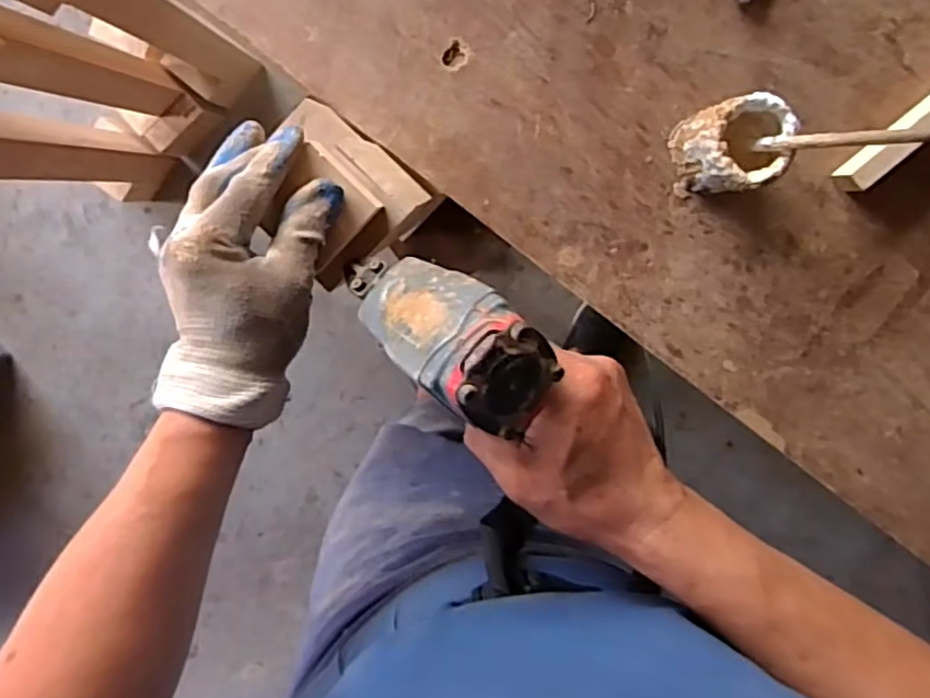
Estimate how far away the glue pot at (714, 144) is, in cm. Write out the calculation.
Endpoints: (670, 132), (799, 132)
True size: about 9.8 cm
Size in pixels = 799 - 670 = 129 px
Focal length: about 690 px
Depth = focal length * true size / size in pixels = 690 * 9.8 / 129 = 52.4 cm
